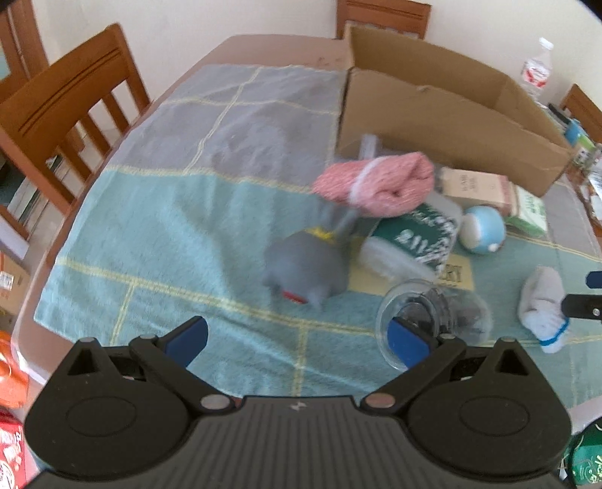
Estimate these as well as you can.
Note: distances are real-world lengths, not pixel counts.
Estimate the distance that separates the spot at pixel (84, 198) and the spot at pixel (104, 127).
=> They're about 1784 mm apart.
Quick one: the spot at pixel (146, 122) nearer the lens than the spot at pixel (84, 198)? Yes or no?
=> no
Can you tell if the spot at pixel (331, 106) is closer to the camera than the spot at pixel (104, 127)? Yes or no?
=> yes
What's the length of the vector from the spot at pixel (331, 106) to the spot at pixel (379, 298)?
=> Just about 276 mm.
What distance separates the spot at pixel (405, 117) from the spot at pixel (385, 128)?
=> About 24 mm.
